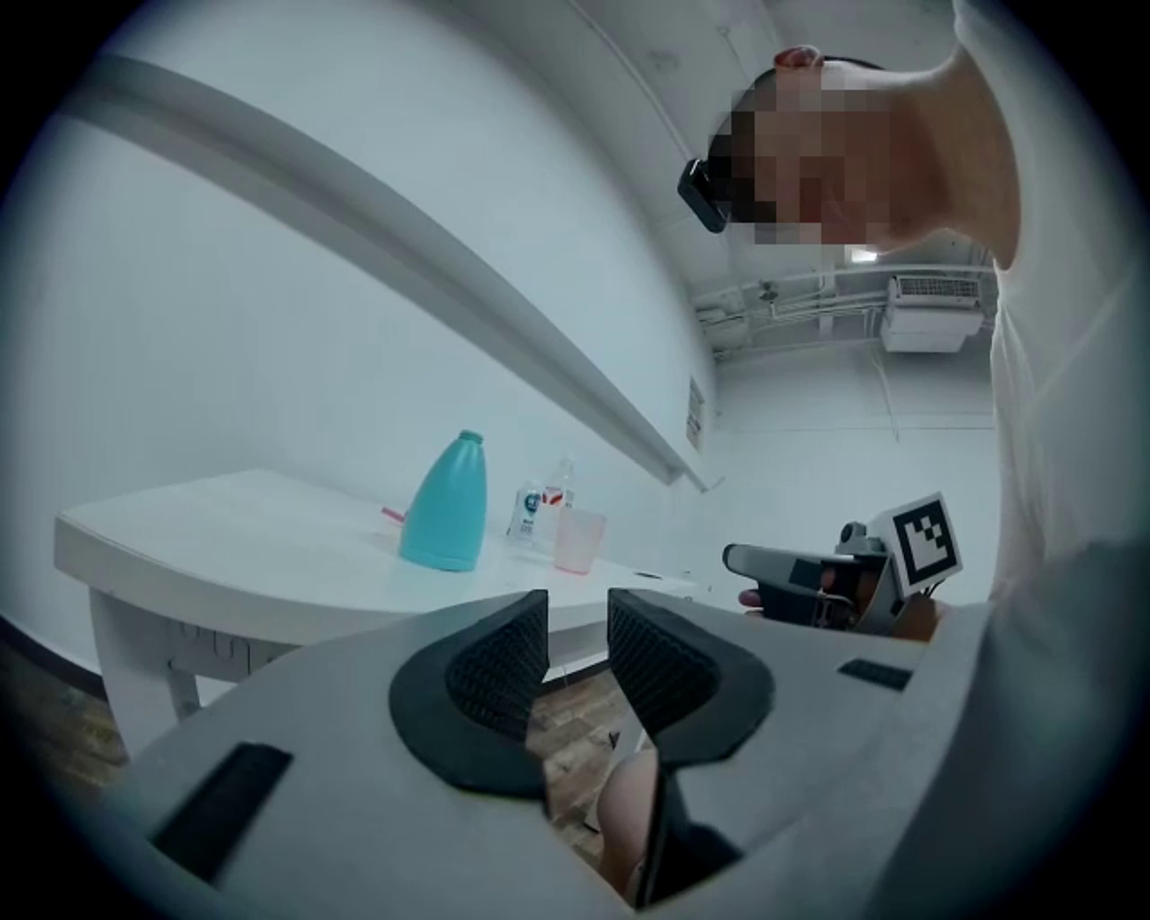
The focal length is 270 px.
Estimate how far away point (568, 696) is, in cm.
109.7
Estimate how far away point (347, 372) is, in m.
0.558
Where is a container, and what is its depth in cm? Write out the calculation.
Location: (446, 504)
Endpoints: (415, 495), (485, 504)
Size in pixels = sqrt((485 - 415)**2 + (504 - 495)**2) = 71 px
Real size ~ 6.9 cm
Depth = focal length * real size / size in pixels = 270 * 6.9 / 71 = 26.2 cm
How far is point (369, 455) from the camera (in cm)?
60.9
